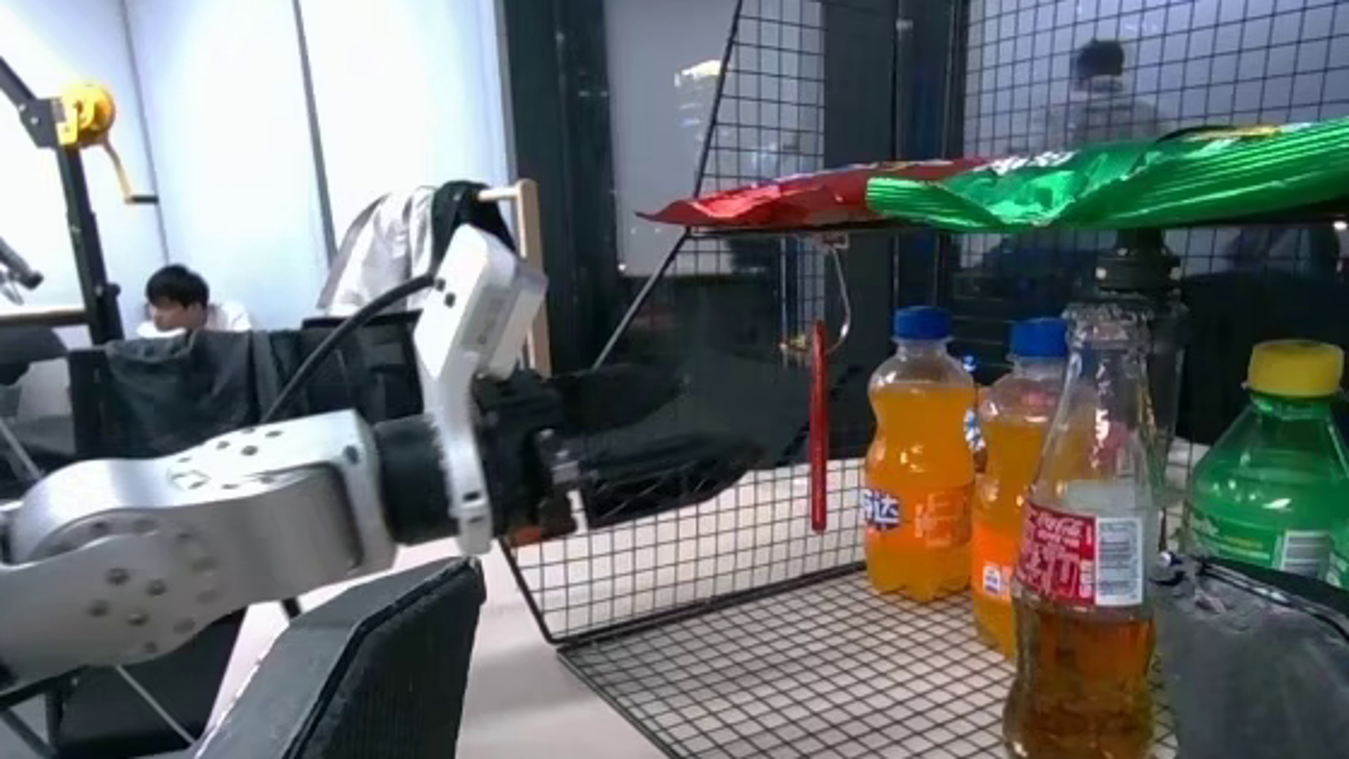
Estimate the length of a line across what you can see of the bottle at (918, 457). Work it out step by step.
Real span ≈ 15.8 cm
Edge pixels: (912, 595), (926, 307)
Span in the image = √((926 − 912)² + (595 − 307)²) = 288 px
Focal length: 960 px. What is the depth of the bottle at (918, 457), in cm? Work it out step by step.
Depth = focal length × real span / span in the image = 960 × 15.8 / 288 = 52.7 cm
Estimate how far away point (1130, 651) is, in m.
0.34
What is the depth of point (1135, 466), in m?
0.33
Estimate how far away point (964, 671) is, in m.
0.45
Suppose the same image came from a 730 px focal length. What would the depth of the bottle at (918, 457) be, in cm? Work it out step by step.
Depth = focal length × real span / span in the image = 730 × 15.8 / 288 = 40.0 cm
